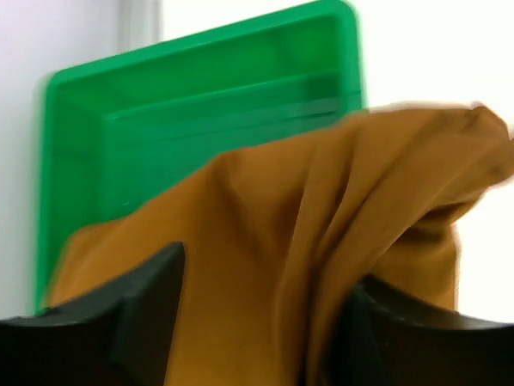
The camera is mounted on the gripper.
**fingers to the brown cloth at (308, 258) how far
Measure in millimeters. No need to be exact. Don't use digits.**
Forty-two millimetres

